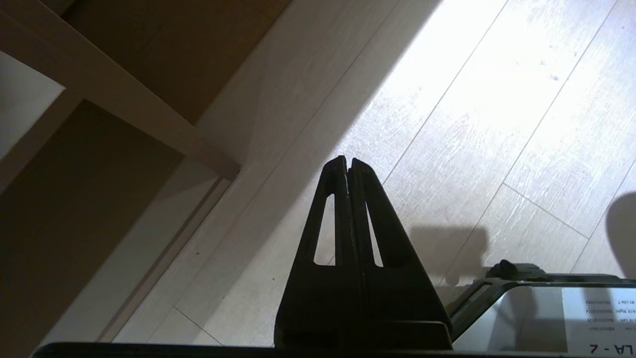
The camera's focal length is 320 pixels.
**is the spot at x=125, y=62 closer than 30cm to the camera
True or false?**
False.

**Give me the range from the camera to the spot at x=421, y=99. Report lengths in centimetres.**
Roughly 67.5cm.

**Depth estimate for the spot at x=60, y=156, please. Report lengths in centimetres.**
Roughly 57.9cm.

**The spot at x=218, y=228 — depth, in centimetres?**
Roughly 63.9cm.

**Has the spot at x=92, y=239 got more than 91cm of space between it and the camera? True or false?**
False.

